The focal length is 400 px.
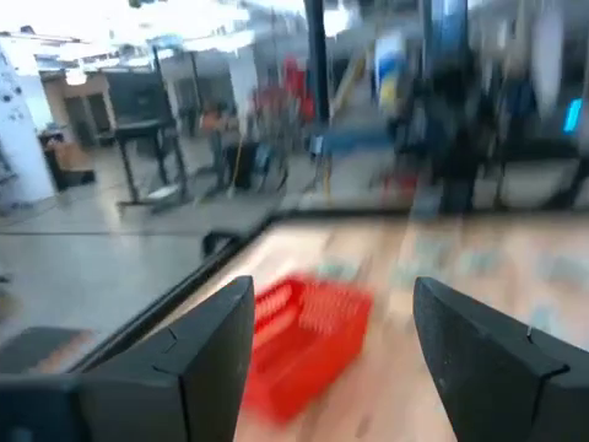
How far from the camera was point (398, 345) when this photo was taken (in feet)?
1.051

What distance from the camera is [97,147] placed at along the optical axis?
152.95 inches

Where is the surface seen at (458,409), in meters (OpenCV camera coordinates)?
(0.034, 0.039, 0.082)

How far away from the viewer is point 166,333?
72mm

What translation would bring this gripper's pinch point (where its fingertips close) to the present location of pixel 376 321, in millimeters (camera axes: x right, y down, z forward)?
(61, 69, 243)

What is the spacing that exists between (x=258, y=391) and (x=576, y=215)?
43.2 cm

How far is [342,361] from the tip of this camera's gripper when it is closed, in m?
0.220

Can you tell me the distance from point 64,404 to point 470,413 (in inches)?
2.86

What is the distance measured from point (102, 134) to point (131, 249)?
6.199ft

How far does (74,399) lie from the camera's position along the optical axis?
0.114ft

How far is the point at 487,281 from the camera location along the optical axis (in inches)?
14.87

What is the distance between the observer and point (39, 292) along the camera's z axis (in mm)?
2162

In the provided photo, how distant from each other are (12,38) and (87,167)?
47.74 inches

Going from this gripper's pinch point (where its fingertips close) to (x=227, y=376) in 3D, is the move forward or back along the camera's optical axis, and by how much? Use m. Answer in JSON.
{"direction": "back", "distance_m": 0.030}

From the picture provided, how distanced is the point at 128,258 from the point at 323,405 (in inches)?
92.76

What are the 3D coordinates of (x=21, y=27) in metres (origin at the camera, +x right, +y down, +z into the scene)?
(-2.335, -1.654, 3.408)

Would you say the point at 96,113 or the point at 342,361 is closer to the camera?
the point at 342,361

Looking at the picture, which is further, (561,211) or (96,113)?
(96,113)

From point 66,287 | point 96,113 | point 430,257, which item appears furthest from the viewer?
point 96,113

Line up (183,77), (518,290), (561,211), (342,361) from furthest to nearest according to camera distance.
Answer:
1. (183,77)
2. (561,211)
3. (518,290)
4. (342,361)

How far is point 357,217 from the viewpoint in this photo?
1.852 feet

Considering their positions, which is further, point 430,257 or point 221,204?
point 221,204

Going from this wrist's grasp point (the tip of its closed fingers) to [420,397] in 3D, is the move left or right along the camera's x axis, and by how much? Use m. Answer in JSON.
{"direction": "right", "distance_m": 0.075}

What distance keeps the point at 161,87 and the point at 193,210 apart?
3.838ft

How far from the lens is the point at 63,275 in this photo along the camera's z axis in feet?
7.570

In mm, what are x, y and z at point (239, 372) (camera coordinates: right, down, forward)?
(-12, 34, 89)

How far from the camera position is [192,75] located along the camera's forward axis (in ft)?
10.879
